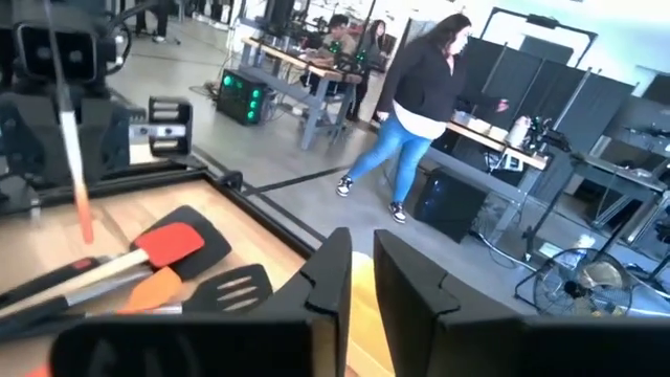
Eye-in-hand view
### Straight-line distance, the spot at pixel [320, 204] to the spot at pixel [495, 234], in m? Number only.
1.52

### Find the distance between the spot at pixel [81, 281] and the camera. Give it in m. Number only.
0.42

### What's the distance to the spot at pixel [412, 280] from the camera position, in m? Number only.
0.07

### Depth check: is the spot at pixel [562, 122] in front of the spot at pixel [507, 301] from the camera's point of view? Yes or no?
no

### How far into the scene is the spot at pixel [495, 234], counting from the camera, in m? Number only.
2.88

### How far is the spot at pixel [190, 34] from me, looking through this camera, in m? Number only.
5.16

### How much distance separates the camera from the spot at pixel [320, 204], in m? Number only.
2.65

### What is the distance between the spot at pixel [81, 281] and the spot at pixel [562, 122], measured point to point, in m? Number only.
3.92

